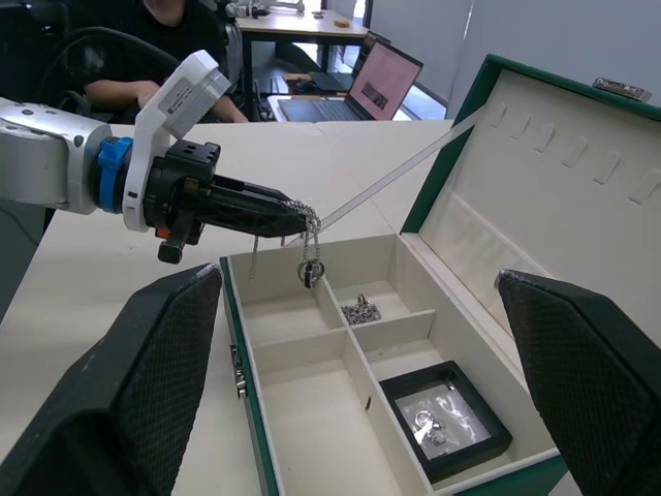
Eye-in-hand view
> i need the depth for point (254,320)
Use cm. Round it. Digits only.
35
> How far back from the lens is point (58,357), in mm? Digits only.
310
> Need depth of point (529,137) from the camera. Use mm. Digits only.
297
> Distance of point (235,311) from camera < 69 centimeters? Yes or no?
yes
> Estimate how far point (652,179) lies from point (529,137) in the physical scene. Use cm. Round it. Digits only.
9
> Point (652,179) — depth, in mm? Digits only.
221
